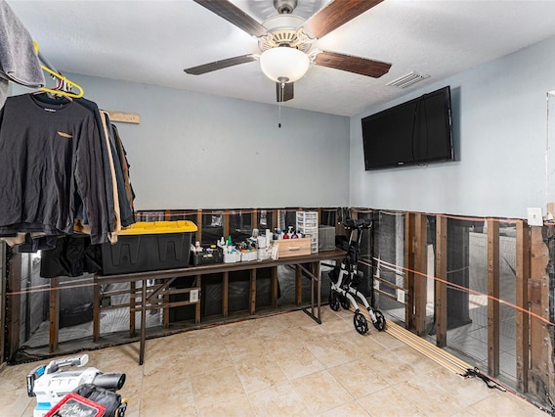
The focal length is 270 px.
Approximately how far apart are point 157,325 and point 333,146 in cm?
317

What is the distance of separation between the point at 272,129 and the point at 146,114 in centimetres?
146

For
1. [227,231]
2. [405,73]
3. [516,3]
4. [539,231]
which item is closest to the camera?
[516,3]

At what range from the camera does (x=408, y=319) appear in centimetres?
308

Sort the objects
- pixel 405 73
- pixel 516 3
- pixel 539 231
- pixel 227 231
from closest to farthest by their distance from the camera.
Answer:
pixel 516 3, pixel 539 231, pixel 405 73, pixel 227 231

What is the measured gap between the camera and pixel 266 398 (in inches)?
78.9

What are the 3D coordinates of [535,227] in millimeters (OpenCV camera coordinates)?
(1939, 143, 2099)

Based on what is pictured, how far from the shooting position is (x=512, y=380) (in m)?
2.25

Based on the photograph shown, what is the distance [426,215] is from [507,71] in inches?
55.0

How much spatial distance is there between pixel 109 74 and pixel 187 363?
2.82m

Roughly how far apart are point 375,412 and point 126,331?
2.49 meters

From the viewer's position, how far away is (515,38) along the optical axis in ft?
6.73

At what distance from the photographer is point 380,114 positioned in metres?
3.28

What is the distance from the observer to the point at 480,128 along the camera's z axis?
8.18ft

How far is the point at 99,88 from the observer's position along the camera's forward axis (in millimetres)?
2719

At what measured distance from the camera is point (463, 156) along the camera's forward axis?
2636 mm

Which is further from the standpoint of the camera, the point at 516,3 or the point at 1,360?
the point at 1,360

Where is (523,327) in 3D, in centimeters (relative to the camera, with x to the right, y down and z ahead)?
(191, 93, 218)

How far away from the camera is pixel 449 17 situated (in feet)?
5.97

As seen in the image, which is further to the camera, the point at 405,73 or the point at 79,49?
the point at 405,73

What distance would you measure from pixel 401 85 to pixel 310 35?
170 centimetres

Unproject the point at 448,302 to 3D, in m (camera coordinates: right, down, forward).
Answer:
(1.69, 0.93, 2.75)

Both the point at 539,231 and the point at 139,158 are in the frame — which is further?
the point at 139,158
